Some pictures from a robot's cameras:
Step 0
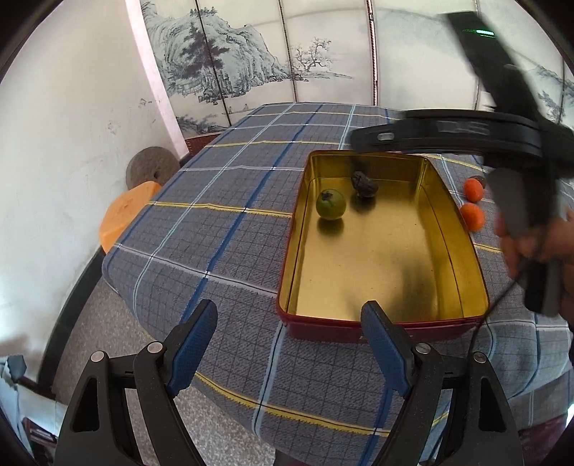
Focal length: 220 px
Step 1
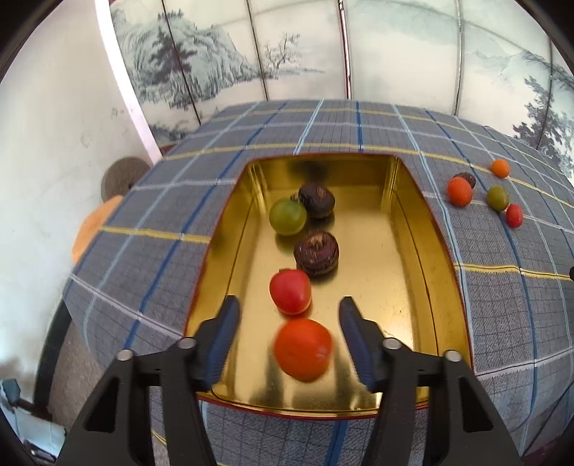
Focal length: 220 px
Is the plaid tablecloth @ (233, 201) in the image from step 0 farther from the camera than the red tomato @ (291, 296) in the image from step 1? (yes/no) yes
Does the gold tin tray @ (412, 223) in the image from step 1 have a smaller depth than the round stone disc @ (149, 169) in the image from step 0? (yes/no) yes
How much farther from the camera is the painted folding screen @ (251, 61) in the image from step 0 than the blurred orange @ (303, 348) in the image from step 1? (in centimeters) 81.5 cm
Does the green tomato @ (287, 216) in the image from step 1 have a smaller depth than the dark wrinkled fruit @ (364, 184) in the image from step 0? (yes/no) yes
